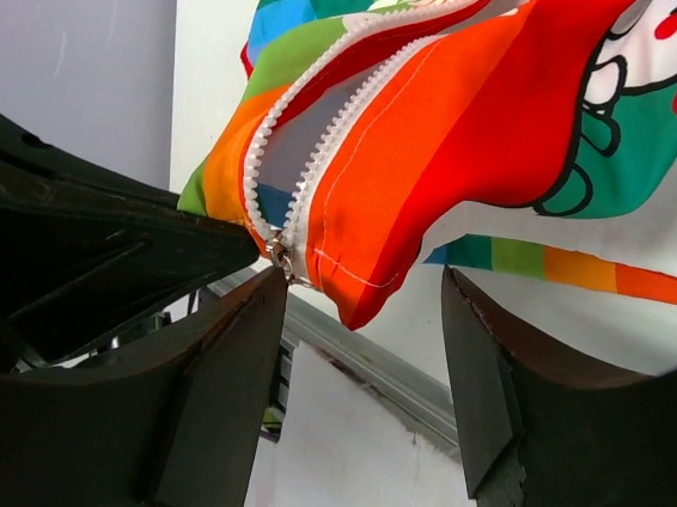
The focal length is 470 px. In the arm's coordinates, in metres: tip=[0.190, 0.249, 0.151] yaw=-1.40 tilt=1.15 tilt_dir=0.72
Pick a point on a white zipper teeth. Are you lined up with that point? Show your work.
White zipper teeth: pixel (389, 19)
Where the gripper would land, going straight down: (363, 279)
Error right in the image ≈ -0.010 m (measured in the arm's xy plane; from this camera angle, the point appears right of the landing spot)
Error up in the image ≈ 0.092 m
Image right, in the arm's axes = (cos(yaw), sin(yaw)) = (cos(-1.40), sin(-1.40)) = (0.170, -0.985)
Image up, in the arm's axes = (-sin(yaw), cos(yaw)) = (0.985, 0.170)
Move = error right * image right + error up * image up = -0.010 * (0.170, -0.985) + 0.092 * (0.985, 0.170) = (0.089, 0.025) m
Goal = tip + move = (0.190, 0.249) + (0.089, 0.025) = (0.279, 0.274) m
Distance to move = sqrt(0.089^2 + 0.025^2) = 0.092 m
Lined up (within 0.02 m)? 0.092 >= 0.02, so no
